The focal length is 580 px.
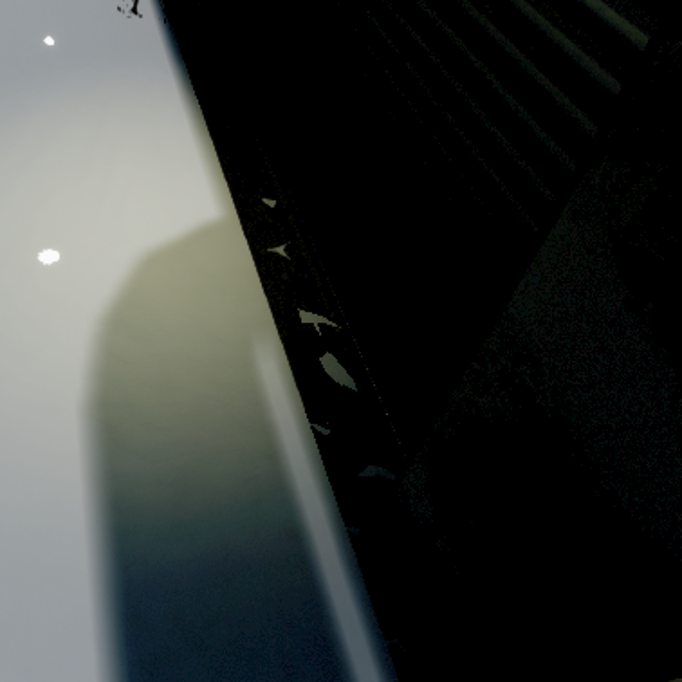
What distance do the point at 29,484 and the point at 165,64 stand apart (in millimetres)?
4493

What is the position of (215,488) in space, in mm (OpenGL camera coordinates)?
(-687, -784, -3119)

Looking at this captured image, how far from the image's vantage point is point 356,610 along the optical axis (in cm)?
289

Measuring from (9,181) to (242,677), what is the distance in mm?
3802

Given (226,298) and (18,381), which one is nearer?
(18,381)

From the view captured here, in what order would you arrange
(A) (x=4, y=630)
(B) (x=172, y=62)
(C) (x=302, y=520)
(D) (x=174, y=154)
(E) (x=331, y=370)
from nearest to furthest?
(A) (x=4, y=630) → (C) (x=302, y=520) → (E) (x=331, y=370) → (D) (x=174, y=154) → (B) (x=172, y=62)

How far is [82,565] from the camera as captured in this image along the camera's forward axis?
2.78 m

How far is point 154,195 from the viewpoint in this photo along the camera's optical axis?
446 cm

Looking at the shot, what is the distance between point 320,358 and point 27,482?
1881mm

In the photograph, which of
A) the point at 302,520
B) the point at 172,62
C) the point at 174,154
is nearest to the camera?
the point at 302,520

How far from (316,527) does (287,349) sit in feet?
4.26

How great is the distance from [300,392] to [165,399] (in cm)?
86

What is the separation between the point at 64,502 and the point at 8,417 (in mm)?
620

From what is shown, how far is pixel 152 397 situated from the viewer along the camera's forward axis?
3386 millimetres

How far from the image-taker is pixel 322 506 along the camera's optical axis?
10.4 ft

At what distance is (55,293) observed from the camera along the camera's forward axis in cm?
371

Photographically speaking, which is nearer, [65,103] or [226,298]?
[226,298]

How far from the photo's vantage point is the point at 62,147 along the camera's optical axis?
4.61 metres

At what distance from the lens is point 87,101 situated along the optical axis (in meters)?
5.06

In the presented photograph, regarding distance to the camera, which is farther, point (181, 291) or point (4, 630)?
point (181, 291)

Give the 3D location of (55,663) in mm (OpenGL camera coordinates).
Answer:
(-1251, -1392, -2523)

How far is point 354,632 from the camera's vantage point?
2828mm

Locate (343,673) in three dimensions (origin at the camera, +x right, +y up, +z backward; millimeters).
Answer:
(2, -1524, -2708)
